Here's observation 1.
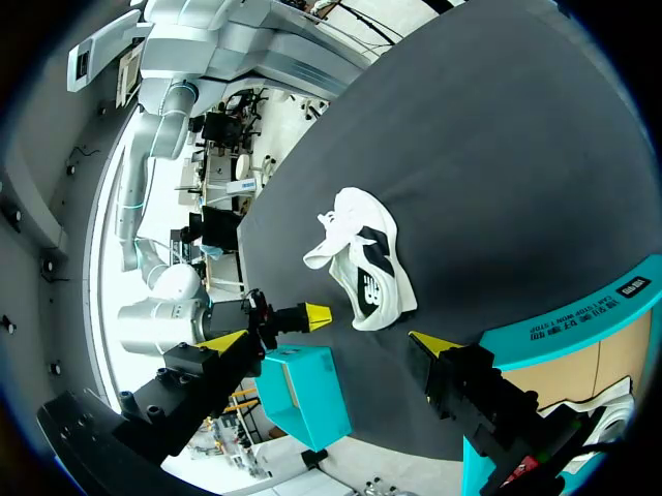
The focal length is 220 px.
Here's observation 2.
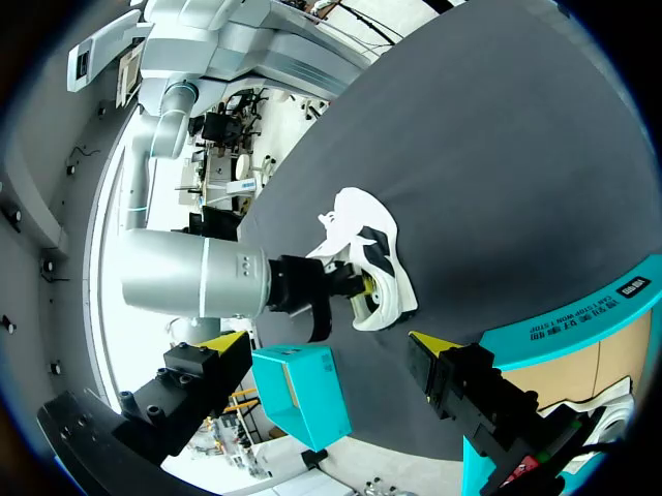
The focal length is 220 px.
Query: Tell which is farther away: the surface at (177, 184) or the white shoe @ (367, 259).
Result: That's the surface at (177, 184).
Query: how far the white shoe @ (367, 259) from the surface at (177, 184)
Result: They're about 12.6 feet apart.
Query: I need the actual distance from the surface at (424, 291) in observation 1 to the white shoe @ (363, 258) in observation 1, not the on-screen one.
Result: Looks like 0.4 feet.
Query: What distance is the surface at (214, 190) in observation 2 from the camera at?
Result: I'd say 9.4 feet.
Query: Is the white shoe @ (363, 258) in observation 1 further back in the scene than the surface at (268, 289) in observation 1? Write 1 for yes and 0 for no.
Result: 0
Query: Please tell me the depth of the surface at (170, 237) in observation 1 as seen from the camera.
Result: It's about 8.7 feet away.
